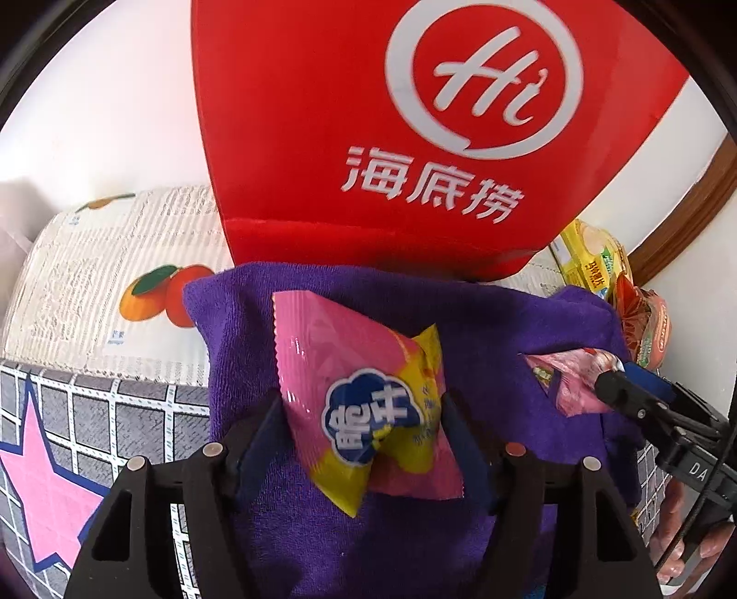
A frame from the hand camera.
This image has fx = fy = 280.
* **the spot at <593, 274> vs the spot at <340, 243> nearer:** spot at <340, 243>
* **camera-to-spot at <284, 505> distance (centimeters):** 11.6
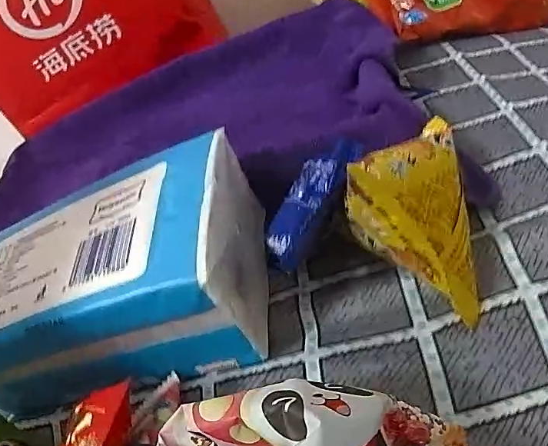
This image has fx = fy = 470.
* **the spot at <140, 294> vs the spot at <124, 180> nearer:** spot at <140, 294>
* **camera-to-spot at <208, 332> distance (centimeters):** 16.3
